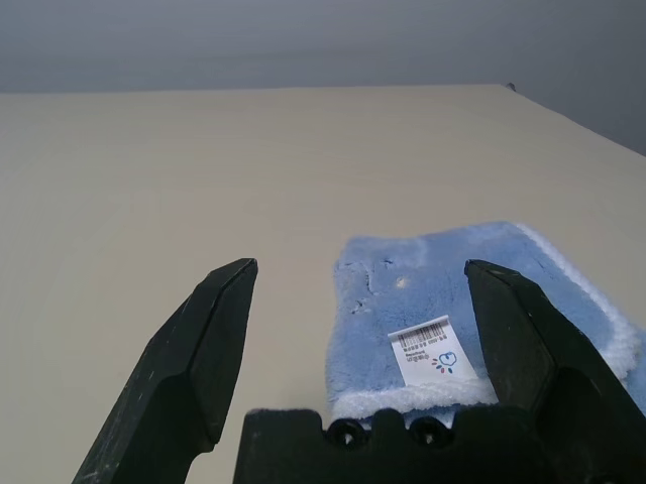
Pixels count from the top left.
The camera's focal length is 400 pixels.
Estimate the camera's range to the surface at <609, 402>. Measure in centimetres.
approx. 6.6 cm

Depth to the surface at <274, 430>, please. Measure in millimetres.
approx. 62 mm

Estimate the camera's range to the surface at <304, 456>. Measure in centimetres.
approx. 5.8 cm

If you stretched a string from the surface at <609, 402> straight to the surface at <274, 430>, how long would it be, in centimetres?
approx. 5.6 cm

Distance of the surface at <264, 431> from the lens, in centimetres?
approx. 6.2 cm

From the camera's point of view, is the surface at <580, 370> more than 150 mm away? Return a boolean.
false

